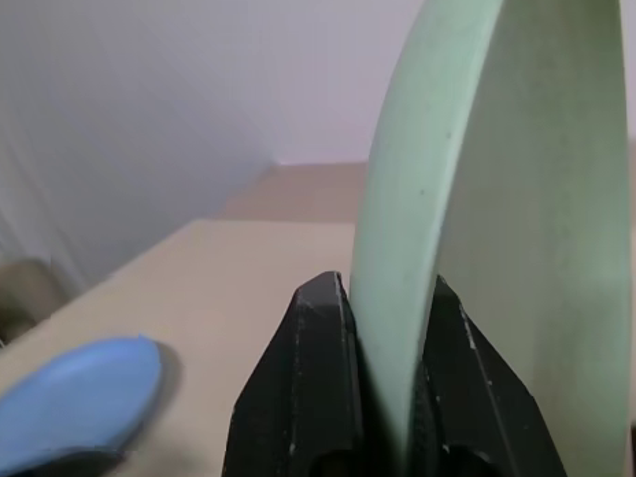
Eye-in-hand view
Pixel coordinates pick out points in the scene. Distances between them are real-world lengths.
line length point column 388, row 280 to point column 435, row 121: 2 cm
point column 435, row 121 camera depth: 6 cm
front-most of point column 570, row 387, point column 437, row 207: point column 437, row 207
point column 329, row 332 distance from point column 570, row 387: 16 cm
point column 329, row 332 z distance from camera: 7 cm
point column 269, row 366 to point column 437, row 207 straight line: 3 cm
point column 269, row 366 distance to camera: 7 cm
